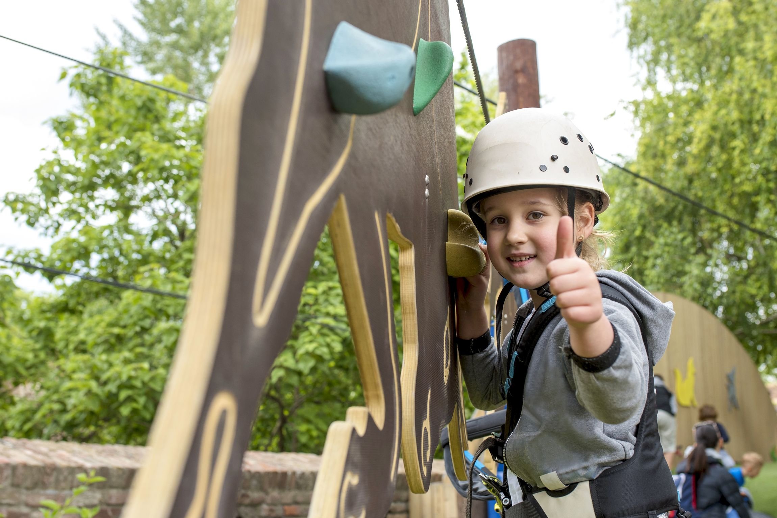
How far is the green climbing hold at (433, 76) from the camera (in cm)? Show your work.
Opposite edges: (423, 39), (415, 114)
Actual size ≈ 14.1 cm
Size in pixels = √((423 - 415)² + (114 - 39)²) = 75 px
Focal length ≈ 710 px
Distance from the camera = focal length · actual size / size in pixels = 710 · 14.1 / 75 = 133.5 cm
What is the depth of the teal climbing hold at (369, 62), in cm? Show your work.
Opposite edges: (322, 67), (415, 67)
Actual size ≈ 10.7 cm
Size in pixels = 415 - 322 = 93 px
Distance from the camera = focal length · actual size / size in pixels = 710 · 10.7 / 93 = 81.7 cm
